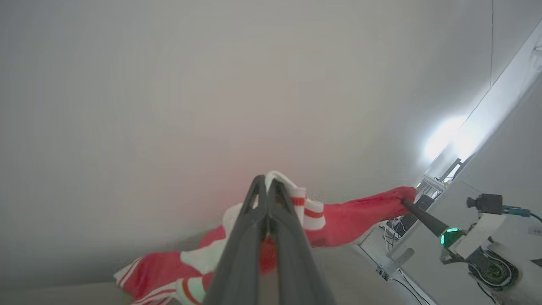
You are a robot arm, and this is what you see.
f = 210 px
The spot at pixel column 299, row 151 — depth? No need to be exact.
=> about 0.40 m
